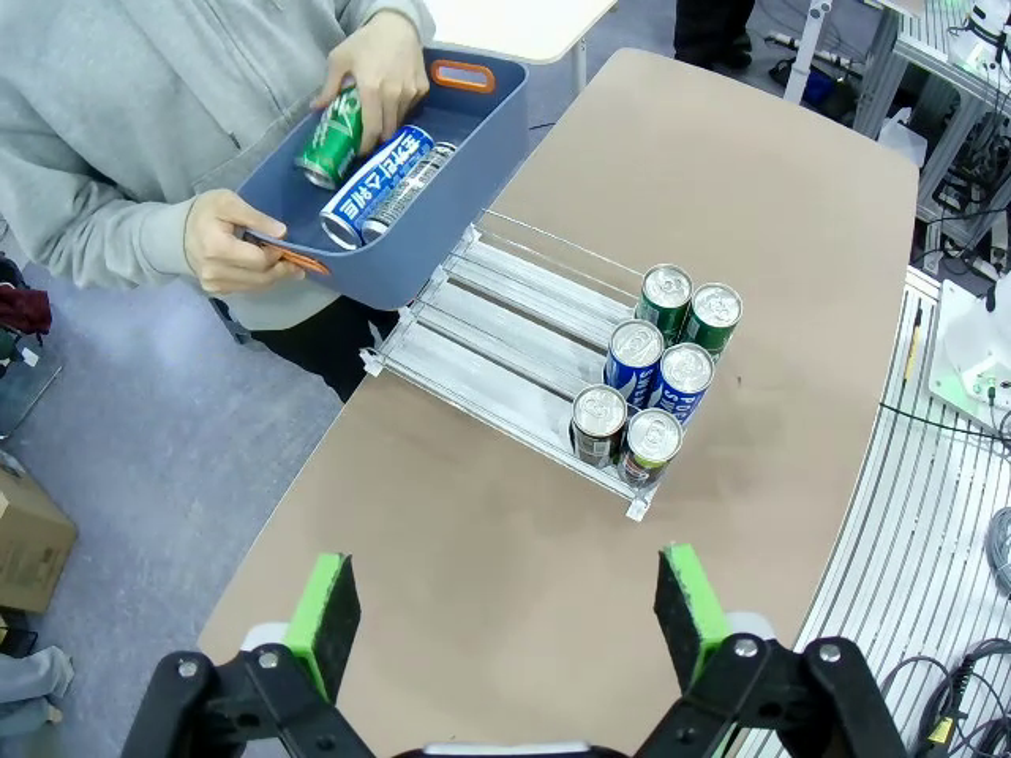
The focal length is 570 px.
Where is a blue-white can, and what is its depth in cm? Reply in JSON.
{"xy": [370, 185], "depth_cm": 49.2}
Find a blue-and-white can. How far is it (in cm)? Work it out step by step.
Location: (637, 340)
Edge pixels: (608, 355), (657, 368)
Size in the image = √((657 - 608)² + (368 - 355)²) = 51 px
Physical size ≈ 4.7 cm
Depth = focal length × physical size / size in the image = 570 × 4.7 / 51 = 52.5 cm
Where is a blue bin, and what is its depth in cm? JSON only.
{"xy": [384, 272], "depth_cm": 46.8}
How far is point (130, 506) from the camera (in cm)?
158.9
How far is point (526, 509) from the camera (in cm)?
61.6
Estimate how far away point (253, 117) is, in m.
0.507
